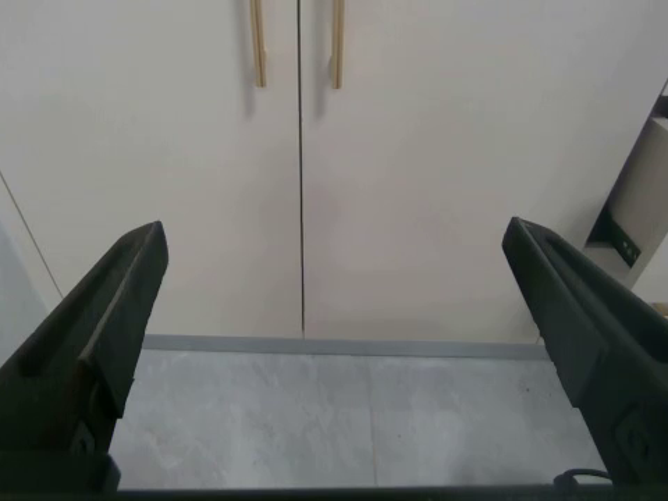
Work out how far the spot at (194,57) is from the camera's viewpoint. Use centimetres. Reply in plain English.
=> From the viewpoint of this photo, the spot at (194,57) is 50.5 centimetres away.
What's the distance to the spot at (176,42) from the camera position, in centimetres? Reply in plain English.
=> The spot at (176,42) has a depth from the camera of 49.3 centimetres.
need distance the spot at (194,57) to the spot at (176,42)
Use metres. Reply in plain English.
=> The segment joining the spot at (194,57) and the spot at (176,42) has a length of 0.024 metres.
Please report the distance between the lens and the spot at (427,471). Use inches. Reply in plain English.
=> The estimated depth of the spot at (427,471) from the camera is 30.6 inches.
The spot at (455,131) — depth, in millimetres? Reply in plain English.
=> The camera is separated from the spot at (455,131) by 573 millimetres.
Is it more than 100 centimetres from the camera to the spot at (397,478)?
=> nope
